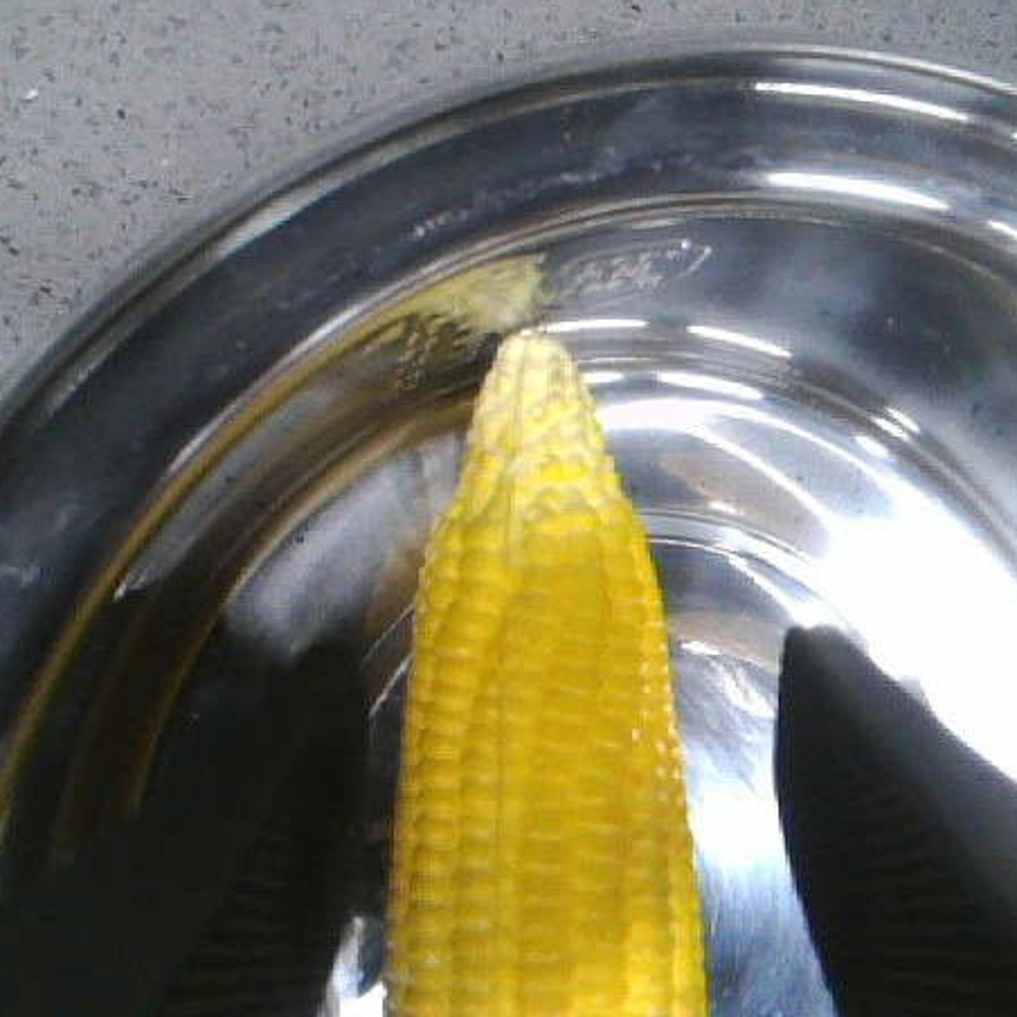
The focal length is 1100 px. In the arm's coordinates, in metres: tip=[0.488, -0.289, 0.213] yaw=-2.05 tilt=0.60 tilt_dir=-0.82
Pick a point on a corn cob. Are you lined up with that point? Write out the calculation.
Corn cob: at (543, 871)
Going straight down, the gripper lands at: (507, 689)
Gap right in the picture ≈ 0.006 m
Gap up in the picture ≈ -0.024 m
Picture right, in the arm's axes = (cos(yaw), sin(yaw)) = (cos(-2.05), sin(-2.05)) = (-0.461, -0.887)
Picture up, in the arm's axes = (-sin(yaw), cos(yaw)) = (0.887, -0.461)
Move = gap right × picture right + gap up × picture up = 0.006 × (-0.461, -0.887) + (-0.024) × (0.887, -0.461) = (-0.024, 0.006) m
New position = tip + move = (0.488, -0.289) + (-0.024, 0.006) = (0.464, -0.283) m
Distance to move = √((-0.024)² + 0.006²) = 0.025 m
Lined up (within 0.02 m)? 0.025 ≥ 0.02, so no
